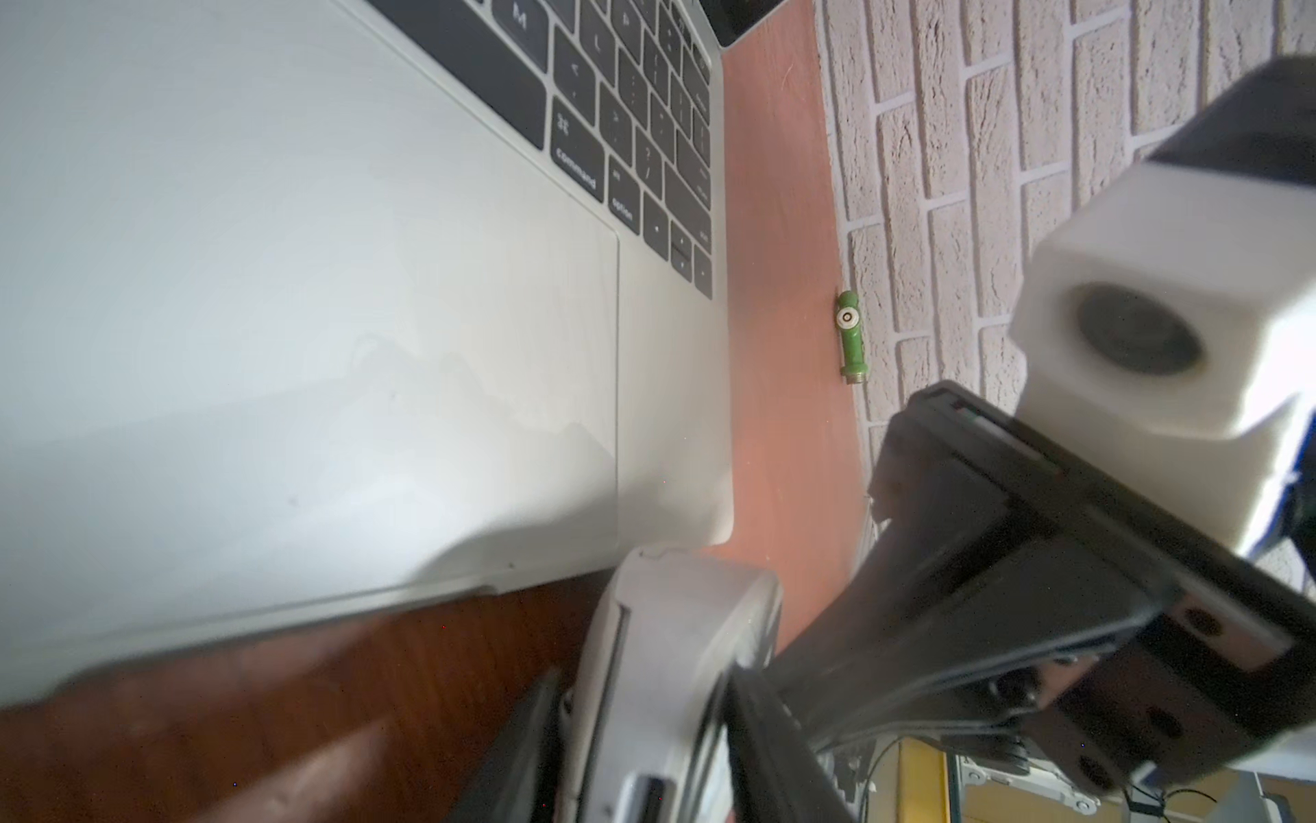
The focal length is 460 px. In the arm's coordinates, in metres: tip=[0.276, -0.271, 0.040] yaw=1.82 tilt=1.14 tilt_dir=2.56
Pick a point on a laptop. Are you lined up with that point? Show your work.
Laptop: at (367, 381)
Going straight down, the gripper lands at: (549, 664)
Gap right in the image ≈ -0.050 m
Gap up in the image ≈ 0.052 m
Image right, in the arm's axes = (cos(yaw), sin(yaw)) = (cos(1.82), sin(1.82)) = (-0.247, 0.969)
Image up, in the arm's axes = (-sin(yaw), cos(yaw)) = (-0.969, -0.247)
Move = gap right × image right + gap up × image up = -0.050 × (-0.247, 0.969) + 0.052 × (-0.969, -0.247) = (-0.038, -0.061) m
Target = tip + move = (0.276, -0.271) + (-0.038, -0.061) = (0.238, -0.332) m
Length of the move = √((-0.038)² + (-0.061)²) = 0.072 m
Lined up (within 0.02 m)? 0.072 ≥ 0.02, so no
